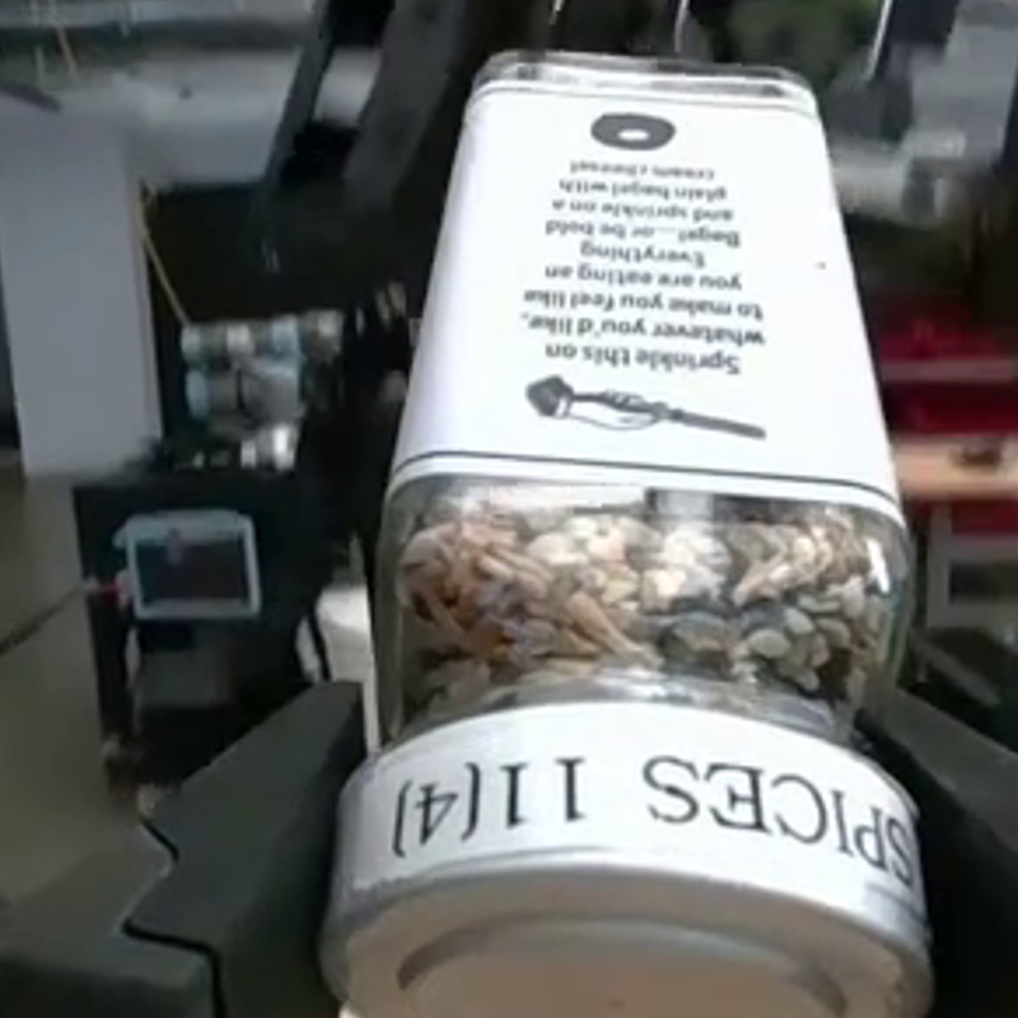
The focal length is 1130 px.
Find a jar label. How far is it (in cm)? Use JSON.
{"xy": [641, 334], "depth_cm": 9.9}
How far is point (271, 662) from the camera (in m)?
2.914
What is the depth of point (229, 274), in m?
4.873
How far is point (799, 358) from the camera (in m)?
0.098
